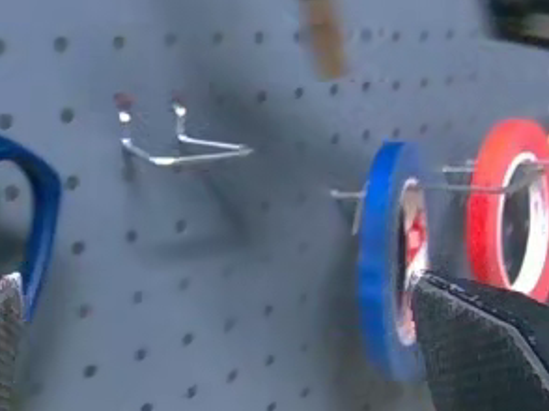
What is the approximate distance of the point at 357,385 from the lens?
0.398 meters

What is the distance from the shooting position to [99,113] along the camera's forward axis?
10.23 inches

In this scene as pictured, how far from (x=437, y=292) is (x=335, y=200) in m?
0.253

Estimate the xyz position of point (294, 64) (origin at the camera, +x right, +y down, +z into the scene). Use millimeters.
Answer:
(8, -61, 331)

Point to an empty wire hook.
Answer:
[180, 141]

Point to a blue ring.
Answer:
(385, 251)

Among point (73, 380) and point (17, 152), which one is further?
point (73, 380)

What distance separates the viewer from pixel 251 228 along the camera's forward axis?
321mm

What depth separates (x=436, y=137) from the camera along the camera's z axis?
0.420 meters

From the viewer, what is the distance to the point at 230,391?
327mm

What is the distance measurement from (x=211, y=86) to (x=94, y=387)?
0.417ft

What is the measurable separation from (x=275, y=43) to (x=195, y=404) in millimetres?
158

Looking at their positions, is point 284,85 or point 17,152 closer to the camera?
point 17,152

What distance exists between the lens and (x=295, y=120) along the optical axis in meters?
0.336

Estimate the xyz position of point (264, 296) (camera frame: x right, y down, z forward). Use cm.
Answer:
(-0.5, 4.1, 33.3)

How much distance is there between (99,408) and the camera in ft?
0.905

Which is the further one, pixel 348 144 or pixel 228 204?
pixel 348 144

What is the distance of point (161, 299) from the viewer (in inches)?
11.45
